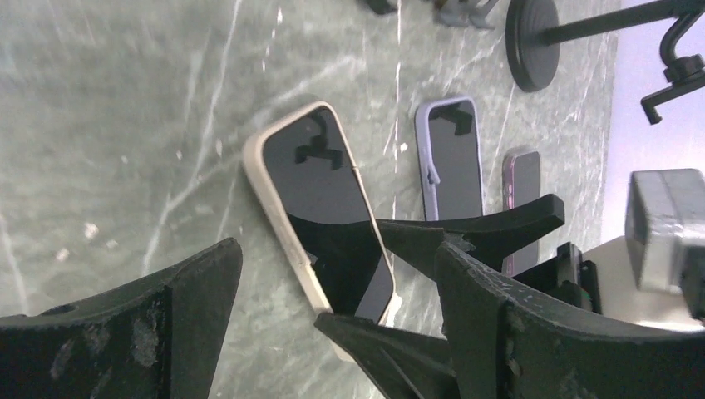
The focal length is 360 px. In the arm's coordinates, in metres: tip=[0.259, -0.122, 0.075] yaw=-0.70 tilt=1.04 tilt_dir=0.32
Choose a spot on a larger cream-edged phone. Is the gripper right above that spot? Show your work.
Larger cream-edged phone: at (302, 172)
Going straight down, the gripper lands at: (270, 228)
Offset right in the image ≈ 0.018 m
Offset up in the image ≈ 0.030 m
Image right, in the arm's axes = (cos(yaw), sin(yaw)) = (cos(-0.70), sin(-0.70)) = (0.765, -0.644)
Image up, in the arm's axes = (-sin(yaw), cos(yaw)) = (0.644, 0.765)
Move = offset right × image right + offset up × image up = 0.018 × (0.765, -0.644) + 0.030 × (0.644, 0.765) = (0.033, 0.011) m
Target = tip + move = (0.259, -0.122) + (0.033, 0.011) = (0.292, -0.111) m
Length of the move = √(0.033² + 0.011²) = 0.035 m
Lined up (within 0.02 m)? 0.035 ≥ 0.02, so no
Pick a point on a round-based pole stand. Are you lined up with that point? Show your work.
Round-based pole stand: at (532, 16)
Going straight down, the gripper lands at: (270, 228)
Offset right in the image ≈ 0.305 m
Offset up in the image ≈ 0.202 m
Image right, in the arm's axes = (cos(yaw), sin(yaw)) = (cos(-0.70), sin(-0.70)) = (0.765, -0.644)
Image up, in the arm's axes = (-sin(yaw), cos(yaw)) = (0.644, 0.765)
Move = offset right × image right + offset up × image up = 0.305 × (0.765, -0.644) + 0.202 × (0.644, 0.765) = (0.363, -0.042) m
Target = tip + move = (0.259, -0.122) + (0.363, -0.042) = (0.622, -0.164) m
Length of the move = √(0.363² + (-0.042)²) = 0.365 m
Lined up (within 0.02 m)? 0.365 ≥ 0.02, so no
